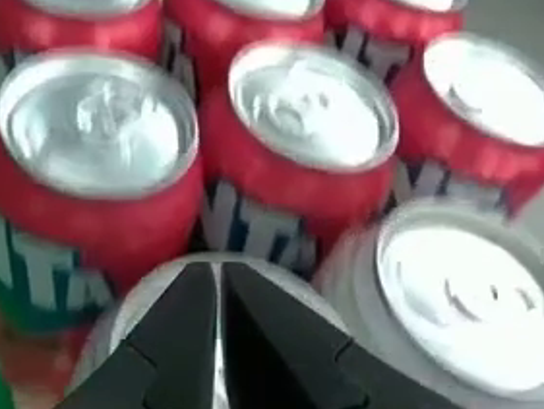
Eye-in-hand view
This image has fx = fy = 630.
Operator: Compared with the spot at pixel x=107, y=344, is the spot at pixel x=430, y=90 closer to the camera? Write 1 for yes and 0 for no.
Robot: 0
Operator: Depth estimate for the spot at pixel x=492, y=336, please. Use centimetres.
Robot: roughly 15.9 centimetres
Operator: Depth-wise, which is further back, the spot at pixel x=171, y=295 or the spot at pixel x=484, y=49?
Robot: the spot at pixel x=484, y=49
Operator: Of the two, the spot at pixel x=314, y=330 and the spot at pixel x=324, y=33, which one is farther back?
Robot: the spot at pixel x=324, y=33
Operator: Could you work out the distance between the spot at pixel x=324, y=33 and the spot at pixel x=107, y=344? Use centimetres.
Robot: roughly 18.1 centimetres
Operator: If you measured straight from the spot at pixel x=314, y=330 to the spot at pixel x=492, y=336 with a ruler, what would you get? Use centimetres.
Robot: roughly 9.2 centimetres
Operator: What distance is there between the spot at pixel x=484, y=49 and the spot at pixel x=430, y=90? Use centimetres.
Robot: roughly 4.1 centimetres
